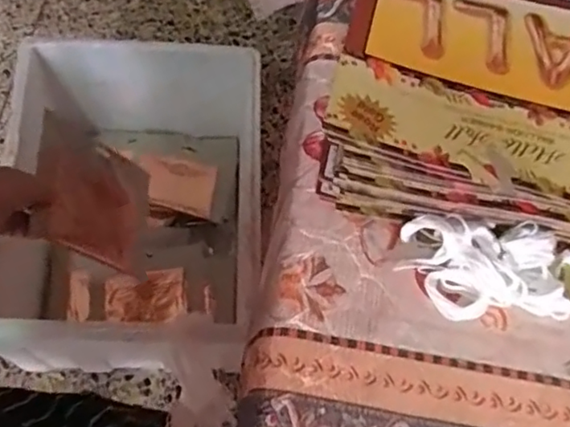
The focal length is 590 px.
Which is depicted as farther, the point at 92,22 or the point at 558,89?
the point at 92,22

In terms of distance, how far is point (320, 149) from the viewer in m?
0.370

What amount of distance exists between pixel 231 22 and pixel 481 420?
1.123 meters

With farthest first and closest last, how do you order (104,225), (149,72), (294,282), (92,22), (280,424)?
(92,22) > (149,72) > (104,225) > (294,282) > (280,424)

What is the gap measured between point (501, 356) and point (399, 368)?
0.188 ft

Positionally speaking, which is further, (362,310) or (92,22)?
(92,22)

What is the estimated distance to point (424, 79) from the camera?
1.074ft

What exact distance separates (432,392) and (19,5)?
1.226 m

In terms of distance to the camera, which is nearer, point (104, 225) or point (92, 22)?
point (104, 225)

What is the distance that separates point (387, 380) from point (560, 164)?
14.6 cm

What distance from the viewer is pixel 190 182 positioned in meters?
1.023

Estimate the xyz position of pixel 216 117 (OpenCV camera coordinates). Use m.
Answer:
(-0.117, -0.164, 0.997)

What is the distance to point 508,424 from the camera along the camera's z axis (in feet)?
1.027

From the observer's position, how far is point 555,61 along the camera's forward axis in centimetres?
34.0

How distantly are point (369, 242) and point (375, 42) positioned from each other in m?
0.114

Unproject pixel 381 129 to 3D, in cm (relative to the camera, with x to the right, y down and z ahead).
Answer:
(5.1, -4.4, 31.0)

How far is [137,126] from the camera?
104.9 centimetres

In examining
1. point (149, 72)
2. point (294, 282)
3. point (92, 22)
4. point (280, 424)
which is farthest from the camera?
point (92, 22)

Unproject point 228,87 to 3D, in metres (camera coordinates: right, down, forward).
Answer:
(-0.089, -0.199, 0.923)

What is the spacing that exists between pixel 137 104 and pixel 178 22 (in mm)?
382

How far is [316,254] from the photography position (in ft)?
1.115

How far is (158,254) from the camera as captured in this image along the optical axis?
98.1cm

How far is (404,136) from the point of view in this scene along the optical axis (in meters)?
0.311
